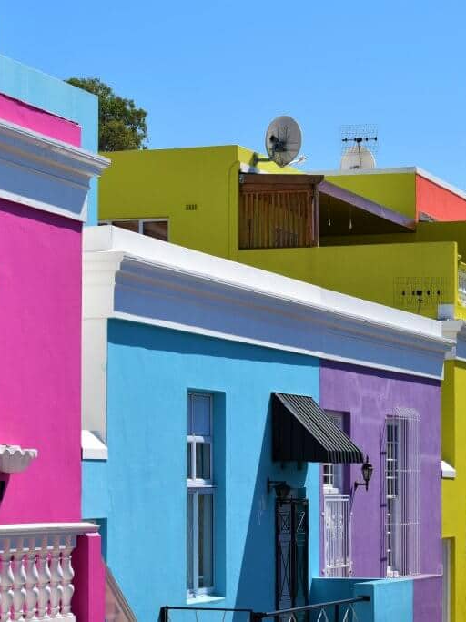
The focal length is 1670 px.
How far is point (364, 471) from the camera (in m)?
18.30
